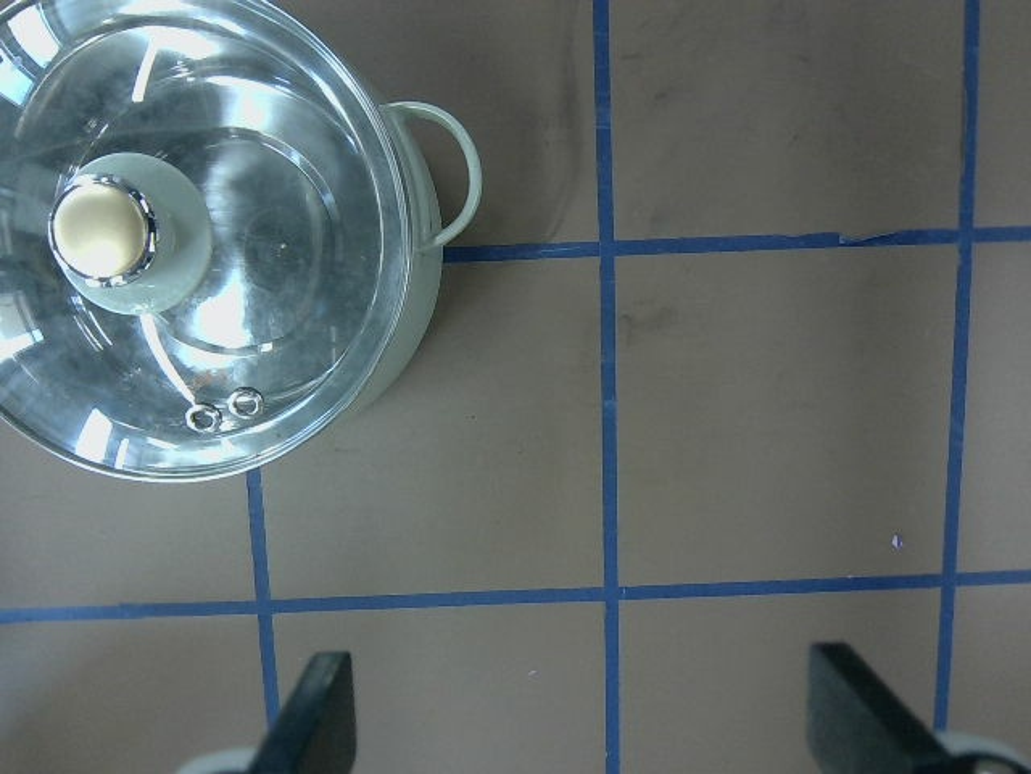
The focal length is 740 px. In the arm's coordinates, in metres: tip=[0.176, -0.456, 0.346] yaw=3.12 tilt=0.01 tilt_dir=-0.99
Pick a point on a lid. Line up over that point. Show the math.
Lid: pixel (205, 241)
Going straight down, the gripper lands at: (540, 428)
Offset right in the image ≈ -0.151 m
Offset up in the image ≈ 0.110 m
Image right, in the arm's axes = (cos(yaw), sin(yaw)) = (cos(3.12), sin(3.12)) = (-1.000, 0.022)
Image up, in the arm's axes = (-sin(yaw), cos(yaw)) = (-0.022, -1.000)
Move = offset right · image right + offset up · image up = -0.151 · (-1.000, 0.022) + 0.110 · (-0.022, -1.000) = (0.149, -0.113) m
Target = tip + move = (0.176, -0.456) + (0.149, -0.113) = (0.325, -0.569) m
Distance to move = √(0.149² + (-0.113)²) = 0.187 m
Lined up to begin with (within 0.02 m)? 0.187 ≥ 0.02, so no
